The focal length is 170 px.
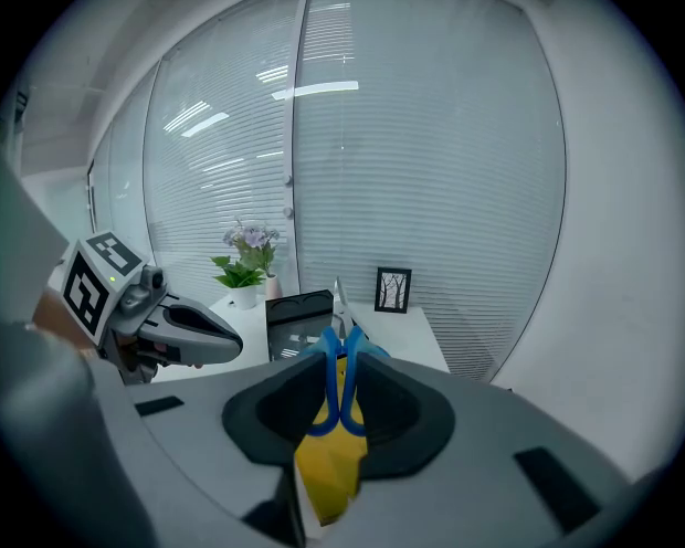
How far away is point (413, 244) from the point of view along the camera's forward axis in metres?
0.536

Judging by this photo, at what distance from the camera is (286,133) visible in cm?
43.5

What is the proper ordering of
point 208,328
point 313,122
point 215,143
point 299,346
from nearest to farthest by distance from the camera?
point 208,328 < point 299,346 < point 313,122 < point 215,143

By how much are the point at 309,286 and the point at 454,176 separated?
64.5 cm

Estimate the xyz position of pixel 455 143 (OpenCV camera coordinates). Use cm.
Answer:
(36.1, -41.4, 38.6)

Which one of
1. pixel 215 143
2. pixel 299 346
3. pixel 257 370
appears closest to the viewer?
pixel 257 370

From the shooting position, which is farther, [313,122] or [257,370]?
[313,122]

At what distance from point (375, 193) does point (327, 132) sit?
0.257m

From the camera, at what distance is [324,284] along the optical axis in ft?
2.087

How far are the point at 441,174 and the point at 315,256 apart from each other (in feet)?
1.678

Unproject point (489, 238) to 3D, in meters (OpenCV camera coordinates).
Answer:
(0.524, -0.126, 0.474)

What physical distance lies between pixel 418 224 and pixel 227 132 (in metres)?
0.808

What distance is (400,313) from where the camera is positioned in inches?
22.12

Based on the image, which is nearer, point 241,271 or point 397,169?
point 397,169

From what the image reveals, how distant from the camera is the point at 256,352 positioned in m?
0.390

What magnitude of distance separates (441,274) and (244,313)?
72.5 cm

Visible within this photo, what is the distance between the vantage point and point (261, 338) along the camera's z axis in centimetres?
44.1

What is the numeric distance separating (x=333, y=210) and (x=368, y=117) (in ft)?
1.068

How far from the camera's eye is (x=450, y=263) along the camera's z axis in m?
0.534

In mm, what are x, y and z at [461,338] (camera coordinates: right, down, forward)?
(527, 289, 627)

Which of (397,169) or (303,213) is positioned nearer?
(397,169)

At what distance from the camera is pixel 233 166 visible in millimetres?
503

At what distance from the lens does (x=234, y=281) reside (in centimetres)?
52.0
